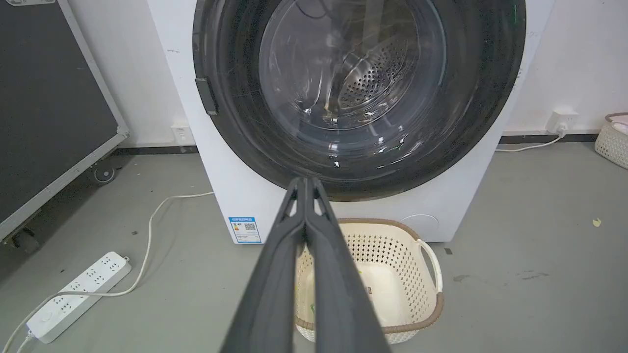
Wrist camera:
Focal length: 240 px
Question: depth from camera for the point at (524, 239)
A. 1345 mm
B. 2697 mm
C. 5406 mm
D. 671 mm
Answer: D.

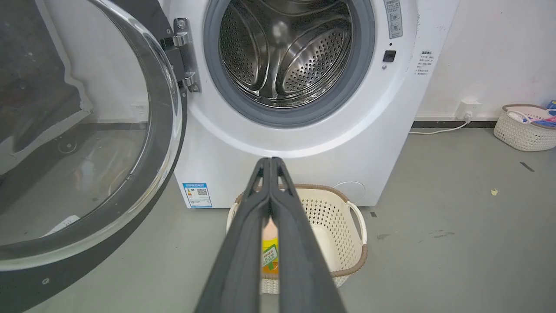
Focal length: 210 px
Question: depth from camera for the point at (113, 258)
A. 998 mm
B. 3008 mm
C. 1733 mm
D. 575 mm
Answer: D.

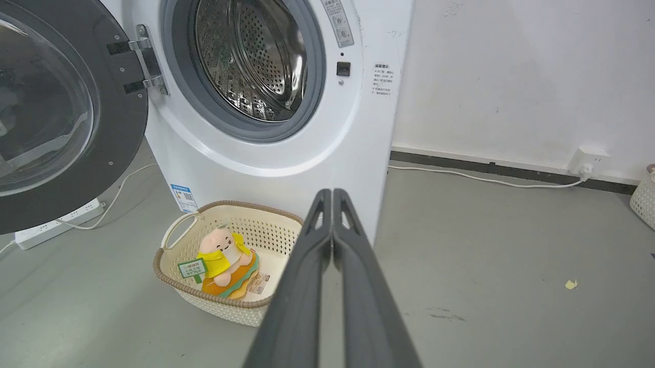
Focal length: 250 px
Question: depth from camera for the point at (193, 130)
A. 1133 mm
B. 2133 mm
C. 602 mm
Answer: C.

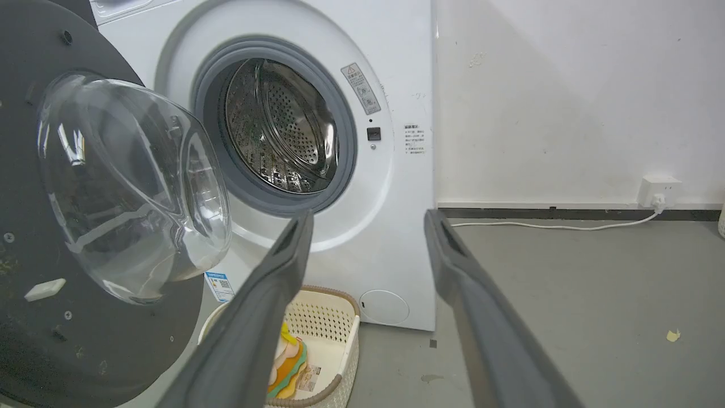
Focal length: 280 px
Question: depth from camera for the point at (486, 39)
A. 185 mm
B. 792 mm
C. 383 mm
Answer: B.

